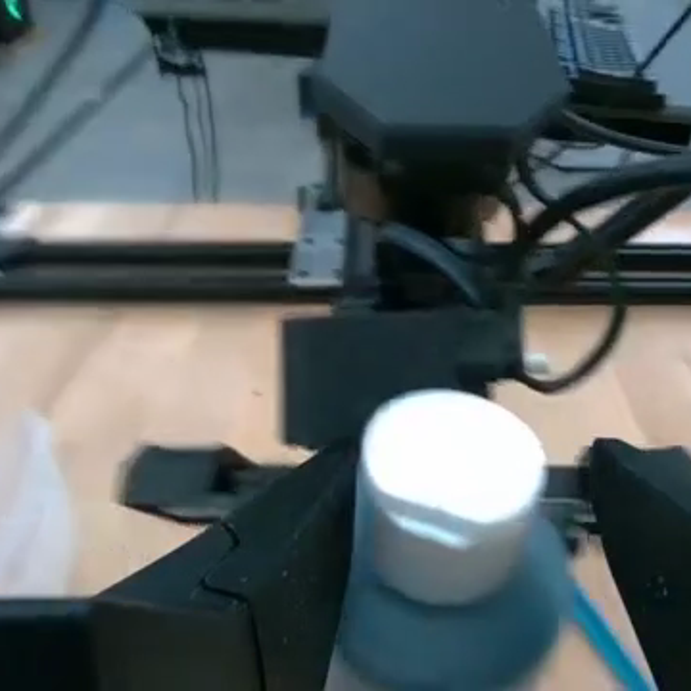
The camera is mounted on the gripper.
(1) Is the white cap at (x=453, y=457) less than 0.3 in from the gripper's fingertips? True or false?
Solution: false
